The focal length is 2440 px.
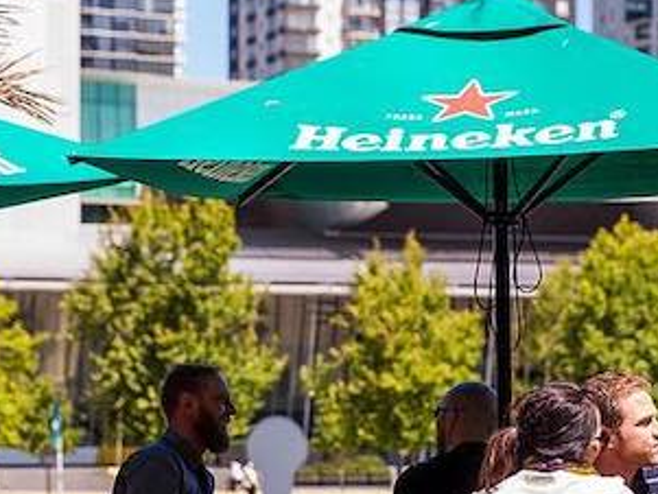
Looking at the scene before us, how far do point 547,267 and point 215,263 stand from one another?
12473 mm

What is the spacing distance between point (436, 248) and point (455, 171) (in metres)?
69.7

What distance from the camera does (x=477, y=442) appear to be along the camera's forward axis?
7.04 meters

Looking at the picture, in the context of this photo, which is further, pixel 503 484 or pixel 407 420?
pixel 407 420

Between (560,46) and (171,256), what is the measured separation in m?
47.7

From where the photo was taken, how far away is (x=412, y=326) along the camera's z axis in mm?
57222

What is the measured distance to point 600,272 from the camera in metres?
59.1

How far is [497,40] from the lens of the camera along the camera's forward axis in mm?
7704

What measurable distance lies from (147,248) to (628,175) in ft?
151

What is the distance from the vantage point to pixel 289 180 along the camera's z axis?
9515 mm

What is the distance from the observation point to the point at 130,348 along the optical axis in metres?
54.6

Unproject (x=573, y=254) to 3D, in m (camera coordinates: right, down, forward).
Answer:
(7.56, 0.23, 75.08)

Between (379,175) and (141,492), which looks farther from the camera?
(379,175)

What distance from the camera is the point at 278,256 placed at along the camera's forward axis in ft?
245

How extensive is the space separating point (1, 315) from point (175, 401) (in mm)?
50118

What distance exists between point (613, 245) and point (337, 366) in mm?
7332

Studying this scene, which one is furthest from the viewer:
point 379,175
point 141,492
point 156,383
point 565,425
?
point 156,383

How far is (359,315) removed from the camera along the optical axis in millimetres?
57496

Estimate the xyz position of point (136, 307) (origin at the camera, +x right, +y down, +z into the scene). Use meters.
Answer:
(-4.28, 1.34, 54.58)

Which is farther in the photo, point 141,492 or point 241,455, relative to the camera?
point 241,455

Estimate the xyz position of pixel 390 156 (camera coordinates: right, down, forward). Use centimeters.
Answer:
(17, -26, 693)

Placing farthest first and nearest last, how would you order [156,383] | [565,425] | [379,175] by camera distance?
[156,383] → [379,175] → [565,425]

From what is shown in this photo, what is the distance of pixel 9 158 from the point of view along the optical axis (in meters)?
9.07
